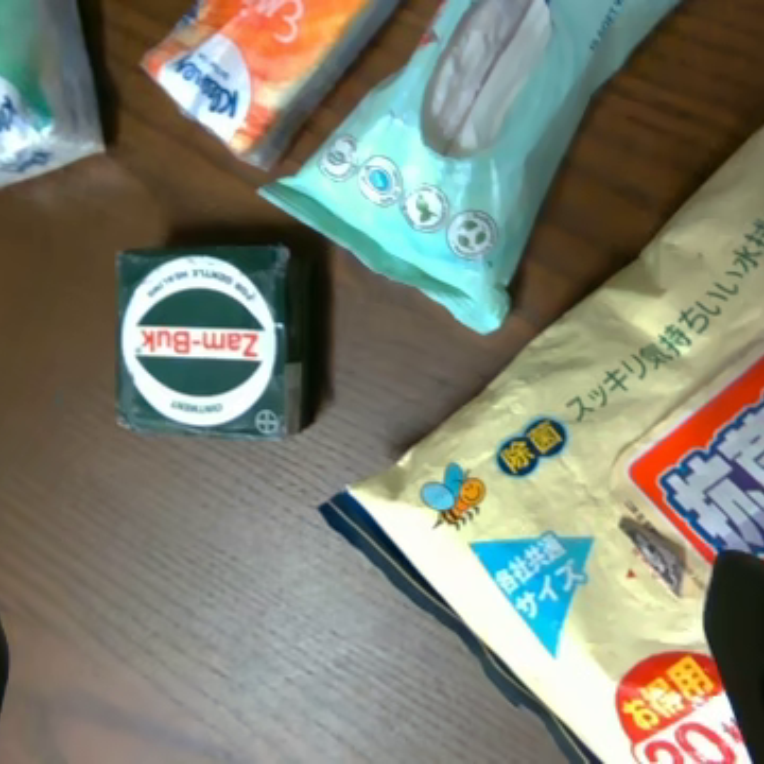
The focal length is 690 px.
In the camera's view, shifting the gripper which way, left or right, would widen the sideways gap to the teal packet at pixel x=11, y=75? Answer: Right.
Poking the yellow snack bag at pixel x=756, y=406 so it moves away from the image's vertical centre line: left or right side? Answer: Left.
